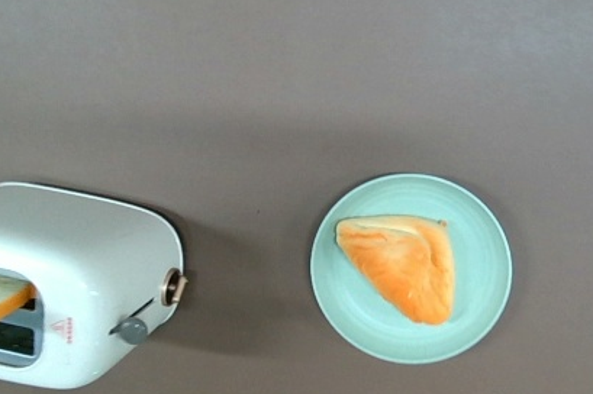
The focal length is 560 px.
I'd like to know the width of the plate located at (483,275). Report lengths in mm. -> About 202mm.
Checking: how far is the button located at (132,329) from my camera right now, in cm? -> 46.9cm from the camera.
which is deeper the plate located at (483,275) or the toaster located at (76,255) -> the plate
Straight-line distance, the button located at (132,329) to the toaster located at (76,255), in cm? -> That's roughly 7.7cm.
